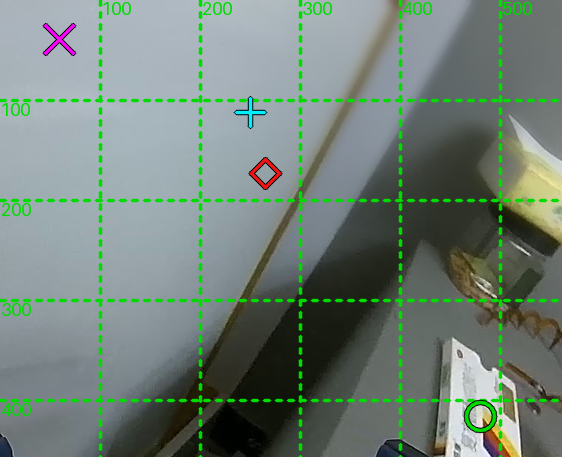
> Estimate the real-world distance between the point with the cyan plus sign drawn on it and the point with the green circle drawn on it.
9.6 inches
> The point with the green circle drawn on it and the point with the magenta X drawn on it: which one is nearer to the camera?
the point with the magenta X drawn on it
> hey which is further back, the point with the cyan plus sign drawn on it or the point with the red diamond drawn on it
the point with the red diamond drawn on it
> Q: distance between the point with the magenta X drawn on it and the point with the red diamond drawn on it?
9.4 inches
